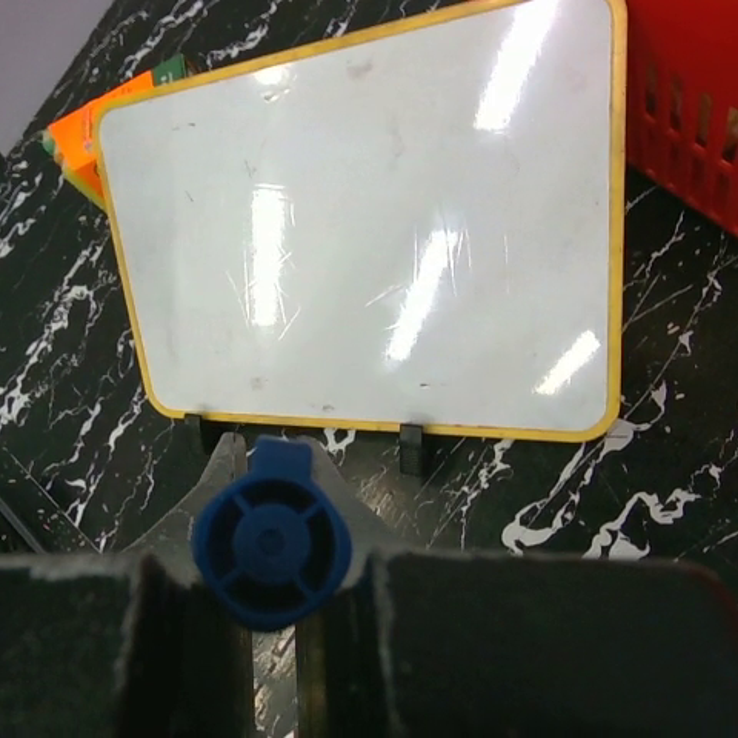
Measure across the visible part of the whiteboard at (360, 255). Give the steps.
Physical size ≈ 20.9 cm
Opposite edges: (359, 427), (362, 32)
Apparent size = √((362 − 359)² + (427 − 32)²) = 395 px
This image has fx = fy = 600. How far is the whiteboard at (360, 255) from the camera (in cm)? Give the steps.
Distance = focal length × physical size / apparent size = 600 × 20.9 / 395 = 31.7 cm
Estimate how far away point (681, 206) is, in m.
0.343
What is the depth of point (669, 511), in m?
0.299
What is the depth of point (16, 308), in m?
0.584
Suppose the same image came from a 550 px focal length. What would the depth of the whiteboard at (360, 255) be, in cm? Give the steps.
Distance = focal length × physical size / apparent size = 550 × 20.9 / 395 = 29.1 cm
